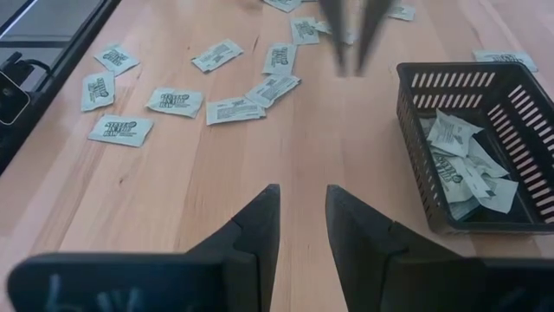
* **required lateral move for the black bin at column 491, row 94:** right
